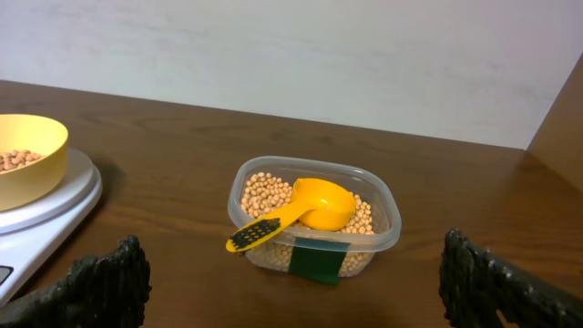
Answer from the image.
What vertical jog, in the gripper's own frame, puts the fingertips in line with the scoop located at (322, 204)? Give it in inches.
Go 3.3 in down.
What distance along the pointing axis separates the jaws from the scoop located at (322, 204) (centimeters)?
Estimated 17.0 cm.
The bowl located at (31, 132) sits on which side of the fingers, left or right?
From what I can see, left.
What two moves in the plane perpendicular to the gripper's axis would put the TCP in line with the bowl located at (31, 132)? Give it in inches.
It's 10.8 in to the left and 1.1 in down.
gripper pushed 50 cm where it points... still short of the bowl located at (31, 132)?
no
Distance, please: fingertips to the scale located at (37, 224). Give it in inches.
11.4 in, roughly.
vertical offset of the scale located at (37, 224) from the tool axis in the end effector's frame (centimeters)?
Move the gripper 9.3 cm down.
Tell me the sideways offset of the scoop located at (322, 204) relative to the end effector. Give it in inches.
Estimate: 1.2 in to the right.
